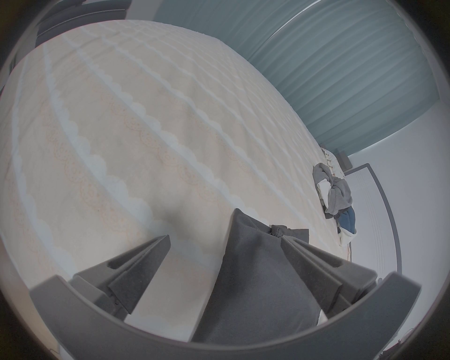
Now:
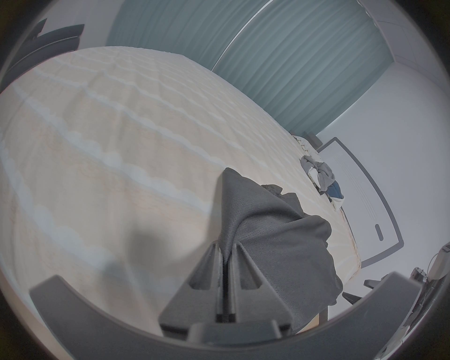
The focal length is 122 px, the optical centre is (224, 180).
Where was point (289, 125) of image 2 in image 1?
[320, 136]
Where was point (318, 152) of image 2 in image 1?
[345, 174]
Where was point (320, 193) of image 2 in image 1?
[327, 216]
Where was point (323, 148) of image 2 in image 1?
[351, 172]
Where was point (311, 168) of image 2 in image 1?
[324, 180]
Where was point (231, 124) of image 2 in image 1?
[202, 81]
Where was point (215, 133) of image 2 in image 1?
[156, 78]
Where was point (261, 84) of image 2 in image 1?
[298, 84]
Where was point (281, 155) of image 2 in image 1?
[277, 142]
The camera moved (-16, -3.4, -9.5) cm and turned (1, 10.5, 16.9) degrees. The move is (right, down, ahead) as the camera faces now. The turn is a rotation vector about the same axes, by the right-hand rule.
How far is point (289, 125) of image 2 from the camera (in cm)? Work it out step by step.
Match in image 1: (320, 136)
Lens distortion: too large to triangulate
Depth ≈ 152.9 cm
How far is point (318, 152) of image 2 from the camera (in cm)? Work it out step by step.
Match in image 1: (345, 174)
Lens distortion: too large to triangulate
Depth ≈ 139.1 cm
